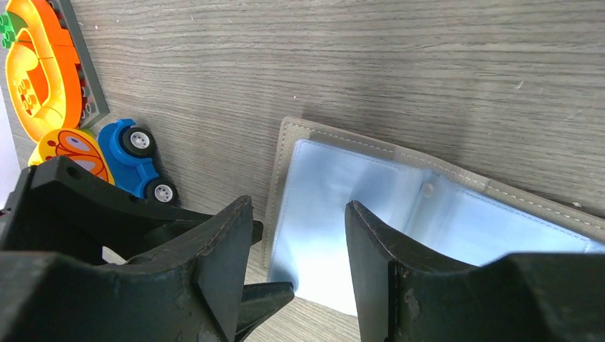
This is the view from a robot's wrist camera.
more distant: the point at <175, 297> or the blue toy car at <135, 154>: The blue toy car at <135, 154>.
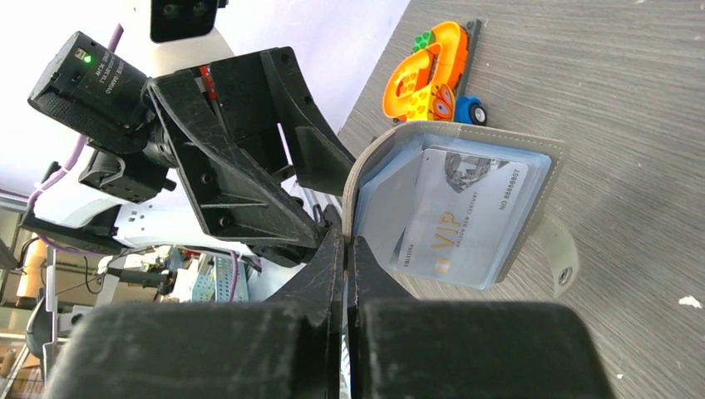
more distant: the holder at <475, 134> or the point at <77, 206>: The point at <77, 206>.
